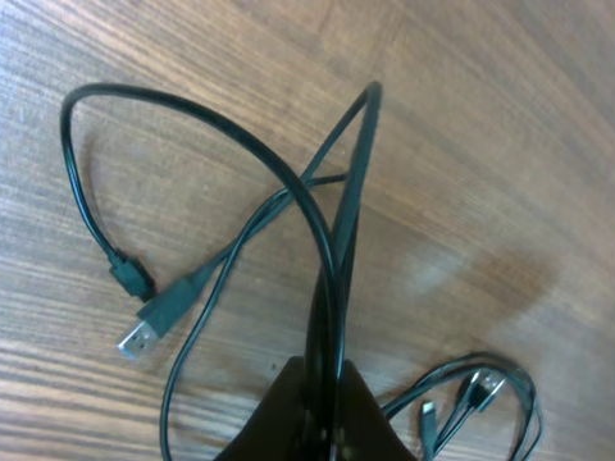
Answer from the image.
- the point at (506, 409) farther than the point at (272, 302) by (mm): 104
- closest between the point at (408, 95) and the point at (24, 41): point at (24, 41)
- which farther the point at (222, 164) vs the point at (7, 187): point at (222, 164)
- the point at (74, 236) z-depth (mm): 174
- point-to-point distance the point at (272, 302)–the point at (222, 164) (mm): 75
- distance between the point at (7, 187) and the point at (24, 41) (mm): 55
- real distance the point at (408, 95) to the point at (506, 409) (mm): 257
